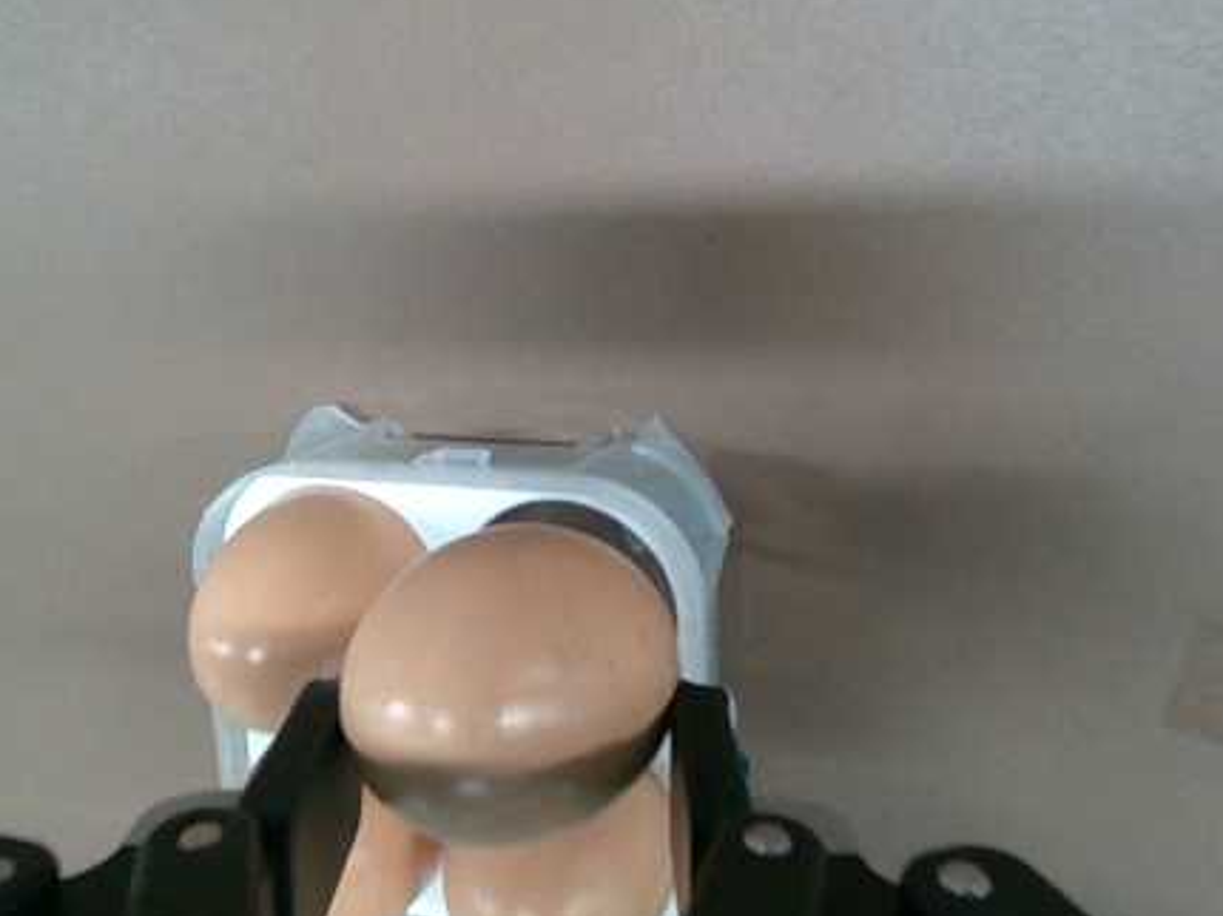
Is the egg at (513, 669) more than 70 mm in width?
No
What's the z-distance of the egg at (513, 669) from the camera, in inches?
5.3 in
